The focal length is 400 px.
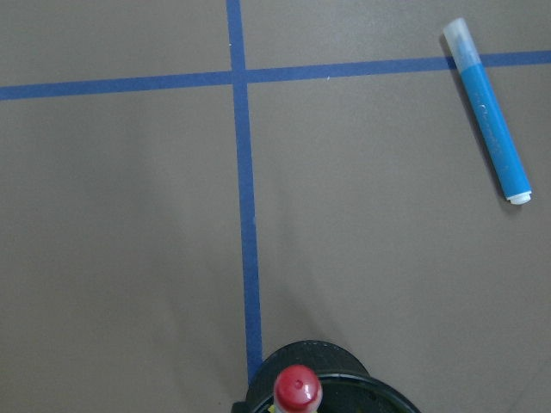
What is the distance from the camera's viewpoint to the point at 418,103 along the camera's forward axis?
281mm

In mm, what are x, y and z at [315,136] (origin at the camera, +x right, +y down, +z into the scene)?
(28, -50, 277)

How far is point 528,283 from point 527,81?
14.3 centimetres

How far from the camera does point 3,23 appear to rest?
291 millimetres

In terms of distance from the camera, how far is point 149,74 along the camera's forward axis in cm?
28.4

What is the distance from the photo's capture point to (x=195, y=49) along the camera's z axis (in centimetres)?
28.7

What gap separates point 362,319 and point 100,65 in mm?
253

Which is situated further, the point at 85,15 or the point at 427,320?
the point at 85,15

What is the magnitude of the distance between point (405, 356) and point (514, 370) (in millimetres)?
70

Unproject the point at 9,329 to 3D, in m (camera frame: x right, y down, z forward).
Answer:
(-0.171, 0.078, 0.256)

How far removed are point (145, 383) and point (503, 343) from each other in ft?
0.750

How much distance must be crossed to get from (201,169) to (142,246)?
65 mm

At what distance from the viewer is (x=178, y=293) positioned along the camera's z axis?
0.852 feet

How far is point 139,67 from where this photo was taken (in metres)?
0.285

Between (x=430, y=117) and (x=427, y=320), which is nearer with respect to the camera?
(x=427, y=320)

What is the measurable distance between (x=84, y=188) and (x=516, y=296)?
29.5cm

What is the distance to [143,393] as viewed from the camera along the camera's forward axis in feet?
0.820

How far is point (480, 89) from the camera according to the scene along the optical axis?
269 mm

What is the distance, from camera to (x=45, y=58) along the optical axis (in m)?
0.286

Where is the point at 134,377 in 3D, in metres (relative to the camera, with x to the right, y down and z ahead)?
(-0.089, 0.107, 0.251)
